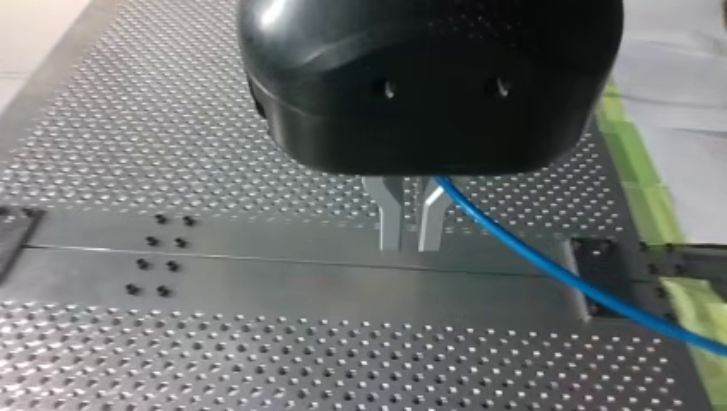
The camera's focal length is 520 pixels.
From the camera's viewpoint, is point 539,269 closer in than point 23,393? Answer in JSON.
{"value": false}

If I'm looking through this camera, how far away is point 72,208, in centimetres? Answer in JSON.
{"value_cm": 57.3}

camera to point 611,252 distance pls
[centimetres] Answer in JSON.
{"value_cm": 56.2}

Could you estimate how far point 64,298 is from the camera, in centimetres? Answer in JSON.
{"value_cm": 50.0}

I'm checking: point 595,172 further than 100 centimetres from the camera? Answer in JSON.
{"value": false}

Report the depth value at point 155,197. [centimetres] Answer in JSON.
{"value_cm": 58.9}

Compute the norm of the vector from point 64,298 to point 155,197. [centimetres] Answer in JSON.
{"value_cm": 14.4}

